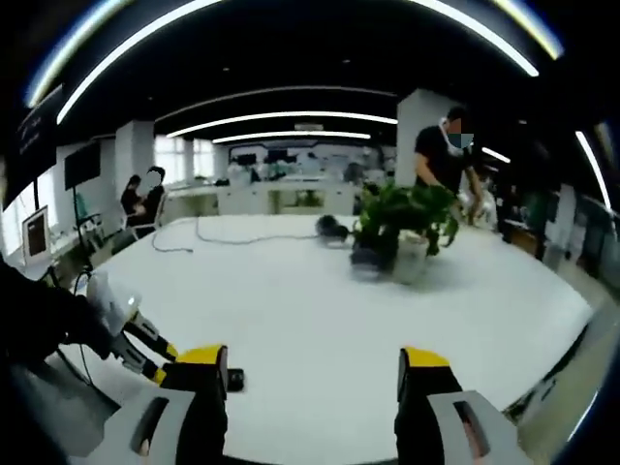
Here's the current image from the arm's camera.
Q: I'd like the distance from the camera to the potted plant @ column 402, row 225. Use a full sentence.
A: The camera is separated from the potted plant @ column 402, row 225 by 21.2 inches.
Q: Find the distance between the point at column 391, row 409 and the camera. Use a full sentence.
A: The depth of the point at column 391, row 409 is 8.2 inches.
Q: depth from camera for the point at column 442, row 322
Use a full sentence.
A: The point at column 442, row 322 has a depth from the camera of 14.6 inches.
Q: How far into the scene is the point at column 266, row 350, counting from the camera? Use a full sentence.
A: The depth at the point at column 266, row 350 is 12.7 inches.
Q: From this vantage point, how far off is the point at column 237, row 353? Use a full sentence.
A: The camera is separated from the point at column 237, row 353 by 12.2 inches.
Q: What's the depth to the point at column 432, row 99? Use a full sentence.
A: The camera sees the point at column 432, row 99 at a depth of 82.1 inches.
